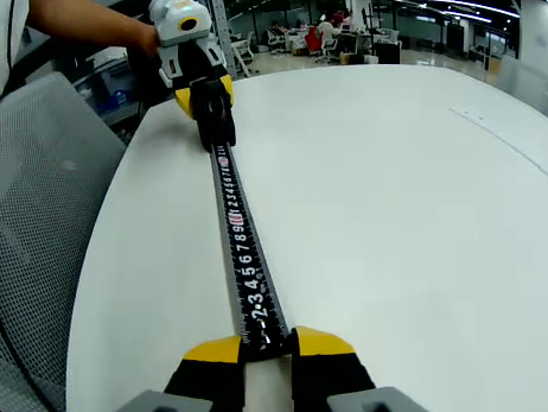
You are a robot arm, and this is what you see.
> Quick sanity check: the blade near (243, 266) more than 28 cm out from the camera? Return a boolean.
false
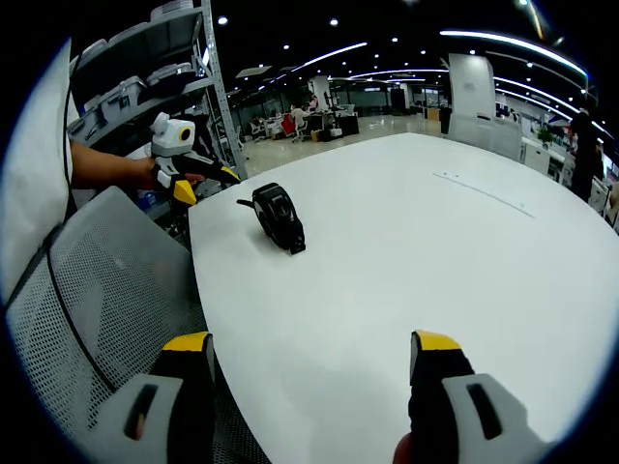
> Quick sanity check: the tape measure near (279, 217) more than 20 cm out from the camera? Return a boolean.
true
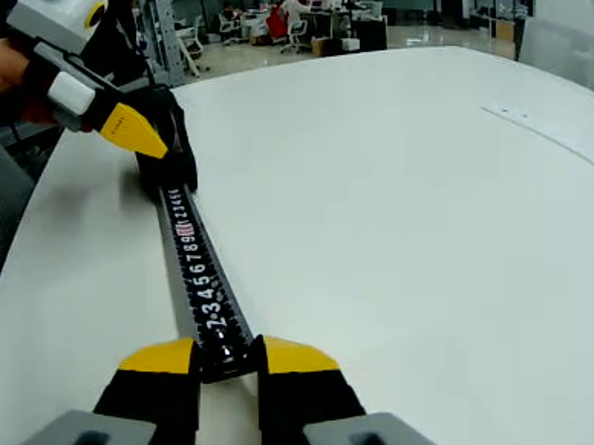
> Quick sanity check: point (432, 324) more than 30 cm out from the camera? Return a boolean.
false
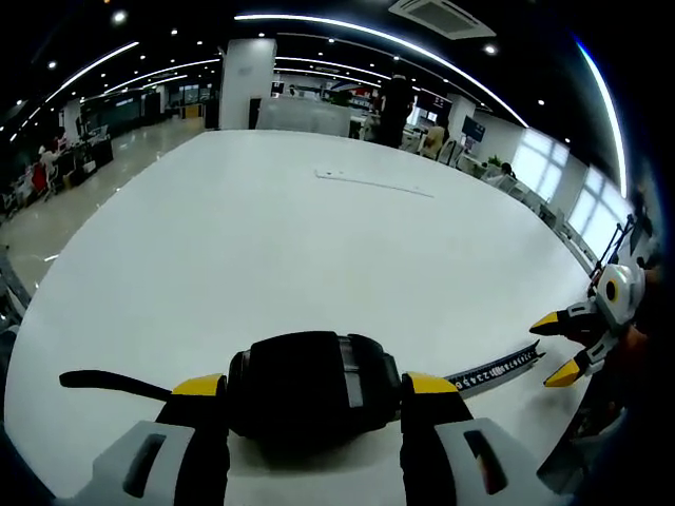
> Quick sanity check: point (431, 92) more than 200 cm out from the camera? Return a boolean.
true
